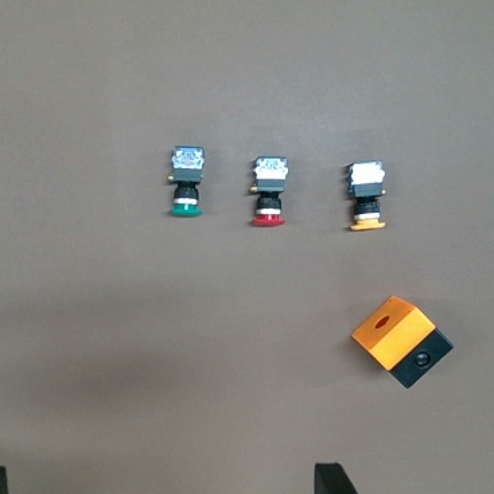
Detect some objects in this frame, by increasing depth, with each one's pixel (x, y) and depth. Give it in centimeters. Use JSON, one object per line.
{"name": "orange and black block", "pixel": [399, 335], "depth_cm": 57.9}
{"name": "small toy figure", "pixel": [269, 172], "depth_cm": 60.0}
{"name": "small toy figure", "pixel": [187, 160], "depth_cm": 60.0}
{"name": "small toy figure", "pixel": [365, 185], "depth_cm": 60.3}

